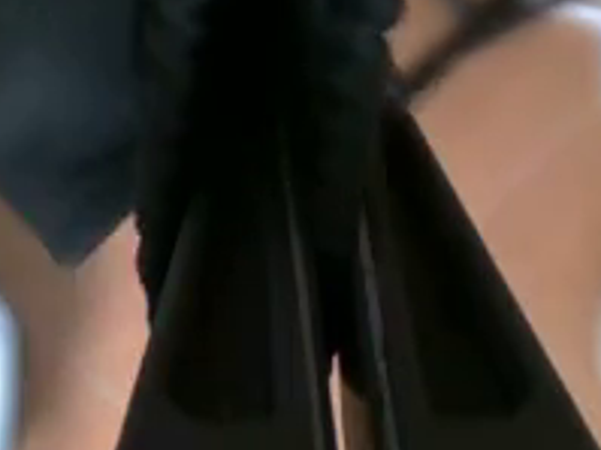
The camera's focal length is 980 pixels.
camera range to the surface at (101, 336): 48.1 inches
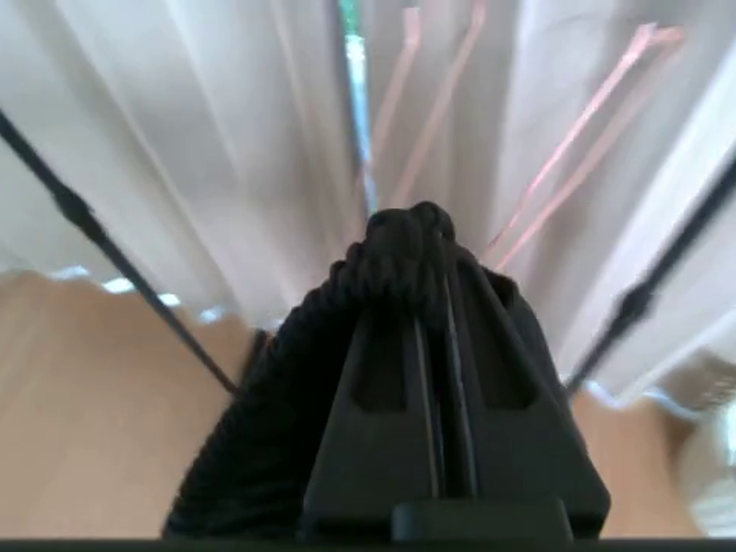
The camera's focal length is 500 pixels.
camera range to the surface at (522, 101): 23.7 inches
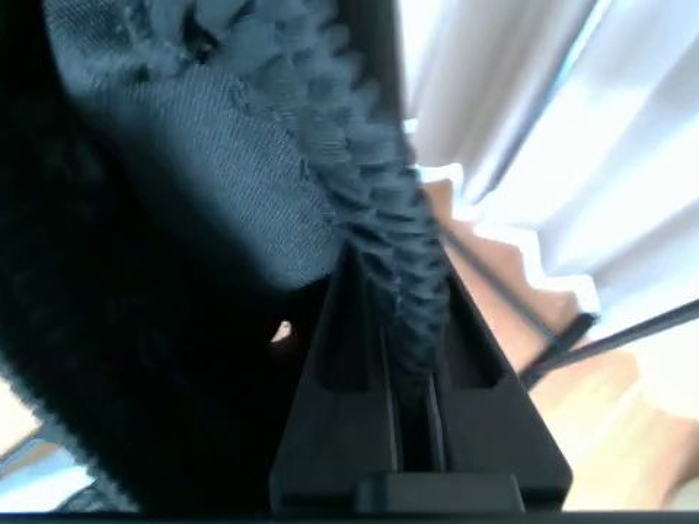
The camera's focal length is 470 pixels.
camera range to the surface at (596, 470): 41.7 inches
